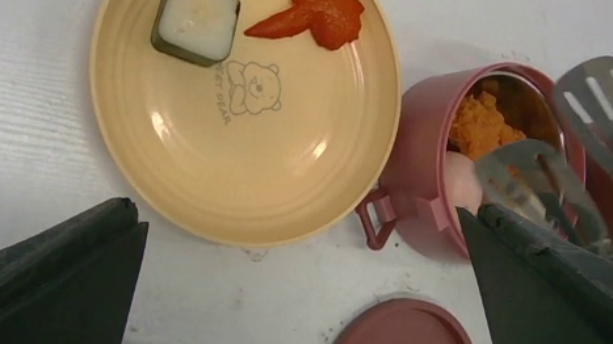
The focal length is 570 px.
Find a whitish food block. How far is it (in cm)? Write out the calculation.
Pixel: (198, 9)
Endpoints: (160, 9), (234, 34)
Apparent span = sqrt((234 - 160)^2 + (34 - 9)^2) = 78 px
Physical span: about 4.3 cm
Distance = focal length * physical span / apparent span = 570 * 4.3 / 78 = 31.4 cm
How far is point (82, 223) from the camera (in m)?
0.120
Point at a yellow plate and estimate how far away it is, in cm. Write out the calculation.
Pixel: (248, 141)
Endpoints: (91, 80), (399, 80)
Apparent span = 399 - 91 = 308 px
Physical span: about 19.7 cm
Distance = focal length * physical span / apparent span = 570 * 19.7 / 308 = 36.5 cm
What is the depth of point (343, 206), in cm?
36.5
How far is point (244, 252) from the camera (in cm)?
35.9
